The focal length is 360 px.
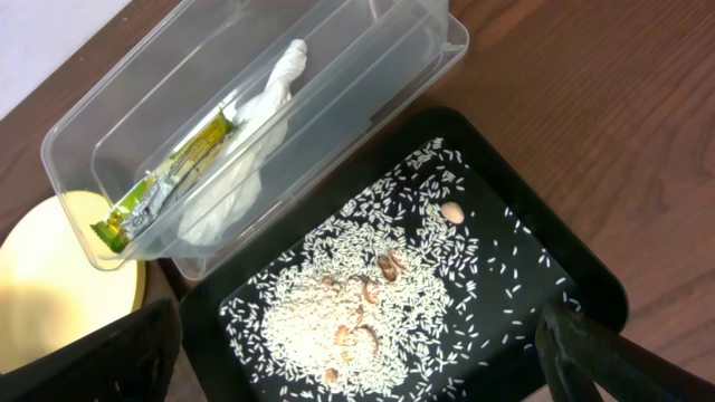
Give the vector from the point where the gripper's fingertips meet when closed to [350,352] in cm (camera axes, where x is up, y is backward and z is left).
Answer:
(-8.2, -18.2, 0.3)

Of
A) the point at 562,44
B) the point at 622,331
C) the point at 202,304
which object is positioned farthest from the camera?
the point at 202,304

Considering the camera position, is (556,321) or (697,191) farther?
(697,191)

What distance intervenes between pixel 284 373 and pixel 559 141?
0.911 ft

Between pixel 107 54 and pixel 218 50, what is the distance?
0.22m

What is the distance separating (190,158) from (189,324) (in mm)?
141

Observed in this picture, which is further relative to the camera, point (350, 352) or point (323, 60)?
point (323, 60)

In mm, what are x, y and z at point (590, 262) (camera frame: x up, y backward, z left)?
(-42, -236, -155)

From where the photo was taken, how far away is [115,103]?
28.1cm

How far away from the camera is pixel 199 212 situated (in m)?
0.26

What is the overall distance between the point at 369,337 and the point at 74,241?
12.45 inches

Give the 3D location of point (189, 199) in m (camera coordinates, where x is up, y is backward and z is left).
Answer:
(0.000, -0.228, 0.104)

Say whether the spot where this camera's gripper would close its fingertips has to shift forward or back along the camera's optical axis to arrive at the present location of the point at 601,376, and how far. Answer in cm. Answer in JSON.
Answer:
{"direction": "back", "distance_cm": 2.4}

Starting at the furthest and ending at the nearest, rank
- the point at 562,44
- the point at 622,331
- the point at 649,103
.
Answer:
the point at 562,44 > the point at 649,103 > the point at 622,331

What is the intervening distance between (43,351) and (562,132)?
505 mm

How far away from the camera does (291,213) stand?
1.011 feet

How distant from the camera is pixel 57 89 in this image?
0.43 m

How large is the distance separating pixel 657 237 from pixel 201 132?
1.102 feet

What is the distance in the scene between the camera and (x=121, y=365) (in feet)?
0.24

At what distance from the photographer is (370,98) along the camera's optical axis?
0.907 ft

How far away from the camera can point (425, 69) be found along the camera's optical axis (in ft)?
1.00

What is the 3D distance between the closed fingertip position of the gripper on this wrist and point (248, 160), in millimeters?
171

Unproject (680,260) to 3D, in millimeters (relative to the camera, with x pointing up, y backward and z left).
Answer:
(-40, -234, -213)

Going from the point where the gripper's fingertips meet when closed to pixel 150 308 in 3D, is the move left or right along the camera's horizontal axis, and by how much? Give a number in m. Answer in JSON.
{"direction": "left", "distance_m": 0.048}

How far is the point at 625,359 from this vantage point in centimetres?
6.6

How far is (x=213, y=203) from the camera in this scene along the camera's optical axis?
257mm

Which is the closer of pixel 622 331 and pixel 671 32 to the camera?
pixel 622 331
